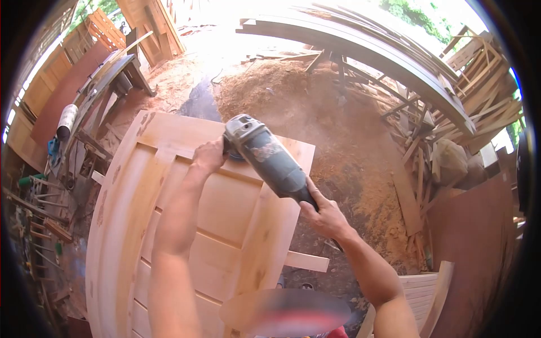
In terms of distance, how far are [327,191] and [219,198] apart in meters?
1.196

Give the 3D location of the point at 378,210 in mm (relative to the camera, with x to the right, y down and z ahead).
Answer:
(1080, 369, 1382)

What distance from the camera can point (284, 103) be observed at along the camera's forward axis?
4.838 feet

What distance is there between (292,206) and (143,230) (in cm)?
55.0

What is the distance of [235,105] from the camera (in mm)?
1708

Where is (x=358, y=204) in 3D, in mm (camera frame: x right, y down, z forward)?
(855, 302, 1423)

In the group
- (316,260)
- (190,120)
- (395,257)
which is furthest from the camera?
(395,257)

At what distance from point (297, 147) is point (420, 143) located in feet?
7.319

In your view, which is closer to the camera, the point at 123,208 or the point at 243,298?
the point at 243,298

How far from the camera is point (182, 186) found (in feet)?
1.116

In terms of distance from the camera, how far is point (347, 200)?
4.712ft

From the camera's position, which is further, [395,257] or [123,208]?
[395,257]

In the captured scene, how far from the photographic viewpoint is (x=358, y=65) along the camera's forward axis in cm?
219.4

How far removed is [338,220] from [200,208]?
0.421m

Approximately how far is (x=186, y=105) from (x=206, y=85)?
0.409 m

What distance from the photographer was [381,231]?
51.62 inches

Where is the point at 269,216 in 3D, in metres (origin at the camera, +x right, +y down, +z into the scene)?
(0.011, 0.139, 0.520)

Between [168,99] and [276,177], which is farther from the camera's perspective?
[168,99]

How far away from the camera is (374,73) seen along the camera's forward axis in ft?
7.034

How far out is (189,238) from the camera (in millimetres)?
292

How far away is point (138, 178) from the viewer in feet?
1.874

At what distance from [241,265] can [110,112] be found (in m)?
3.113

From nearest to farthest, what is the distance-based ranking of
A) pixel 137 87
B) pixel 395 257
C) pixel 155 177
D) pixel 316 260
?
pixel 316 260 < pixel 155 177 < pixel 395 257 < pixel 137 87
